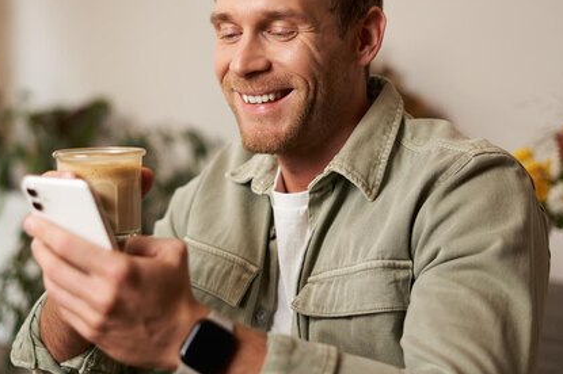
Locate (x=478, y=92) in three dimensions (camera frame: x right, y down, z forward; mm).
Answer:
(543, -261, 2489)

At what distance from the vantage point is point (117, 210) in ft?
3.48

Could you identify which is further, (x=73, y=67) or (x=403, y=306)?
(x=73, y=67)

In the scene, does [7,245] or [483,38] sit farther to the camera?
[7,245]

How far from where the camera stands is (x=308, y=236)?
1.40 meters

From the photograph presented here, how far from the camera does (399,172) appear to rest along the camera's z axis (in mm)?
1293

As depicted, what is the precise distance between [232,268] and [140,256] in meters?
0.49

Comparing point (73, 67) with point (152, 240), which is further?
point (73, 67)

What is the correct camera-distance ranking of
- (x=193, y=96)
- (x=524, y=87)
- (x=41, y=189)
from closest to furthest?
(x=41, y=189) < (x=524, y=87) < (x=193, y=96)

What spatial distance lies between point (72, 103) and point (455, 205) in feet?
10.2

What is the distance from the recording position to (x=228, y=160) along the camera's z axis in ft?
5.18

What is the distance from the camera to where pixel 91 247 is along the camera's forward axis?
2.92 ft

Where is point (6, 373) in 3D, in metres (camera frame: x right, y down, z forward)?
(-1.18, 0.80, 3.84)

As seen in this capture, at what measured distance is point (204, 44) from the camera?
3318mm

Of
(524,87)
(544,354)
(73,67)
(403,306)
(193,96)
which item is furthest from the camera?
(73,67)

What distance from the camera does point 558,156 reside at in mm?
1856

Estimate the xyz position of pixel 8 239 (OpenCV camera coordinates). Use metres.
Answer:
(-1.21, 0.23, 3.97)

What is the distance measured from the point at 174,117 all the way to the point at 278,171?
2.05 m

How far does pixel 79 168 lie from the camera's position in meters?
1.06

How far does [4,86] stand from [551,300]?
316 cm

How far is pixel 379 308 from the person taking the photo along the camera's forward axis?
4.02 feet

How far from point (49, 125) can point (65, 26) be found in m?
0.59

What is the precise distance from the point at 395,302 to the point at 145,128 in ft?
8.33
